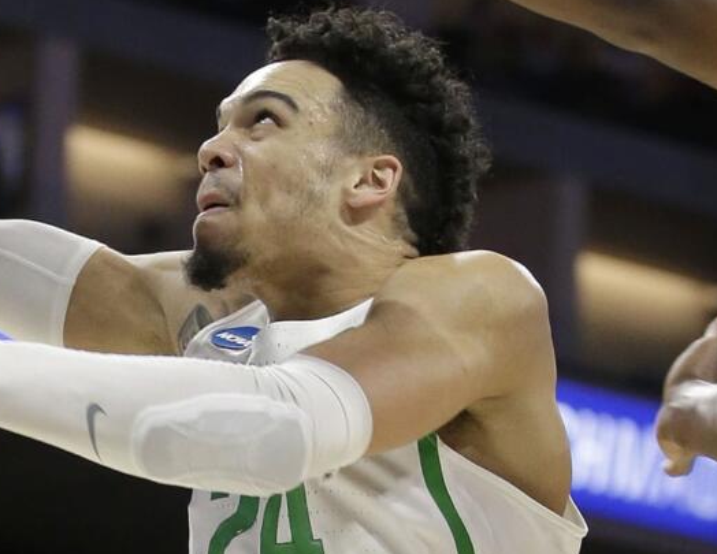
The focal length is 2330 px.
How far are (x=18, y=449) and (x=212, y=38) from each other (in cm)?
358

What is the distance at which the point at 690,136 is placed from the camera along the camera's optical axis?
1896 cm

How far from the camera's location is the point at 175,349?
408 cm

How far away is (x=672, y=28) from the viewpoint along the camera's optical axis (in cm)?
316

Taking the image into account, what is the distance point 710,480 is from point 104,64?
5.29 m

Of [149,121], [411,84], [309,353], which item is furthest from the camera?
[149,121]

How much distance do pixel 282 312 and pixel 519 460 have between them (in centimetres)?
49

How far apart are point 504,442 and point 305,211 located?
518mm

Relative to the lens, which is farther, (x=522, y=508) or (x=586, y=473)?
(x=586, y=473)

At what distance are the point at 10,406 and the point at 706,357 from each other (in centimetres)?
186

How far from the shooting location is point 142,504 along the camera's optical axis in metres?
15.7

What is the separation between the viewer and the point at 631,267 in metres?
21.4

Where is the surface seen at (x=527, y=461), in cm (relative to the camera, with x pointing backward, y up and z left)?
(-370, -29, -27)

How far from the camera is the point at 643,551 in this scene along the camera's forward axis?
15964 millimetres

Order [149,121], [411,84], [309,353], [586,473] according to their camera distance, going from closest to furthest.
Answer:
[309,353] → [411,84] → [586,473] → [149,121]

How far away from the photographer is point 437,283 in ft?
11.7

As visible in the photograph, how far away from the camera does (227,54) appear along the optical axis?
16.7 metres

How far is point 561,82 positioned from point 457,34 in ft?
3.40

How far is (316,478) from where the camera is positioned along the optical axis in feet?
11.5

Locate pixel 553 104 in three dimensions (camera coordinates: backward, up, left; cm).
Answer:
(-1833, 136, -153)

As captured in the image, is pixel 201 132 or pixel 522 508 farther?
pixel 201 132

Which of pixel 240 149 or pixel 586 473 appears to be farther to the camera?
pixel 586 473

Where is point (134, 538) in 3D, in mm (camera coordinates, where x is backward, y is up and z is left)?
(-16722, -1863, 1596)
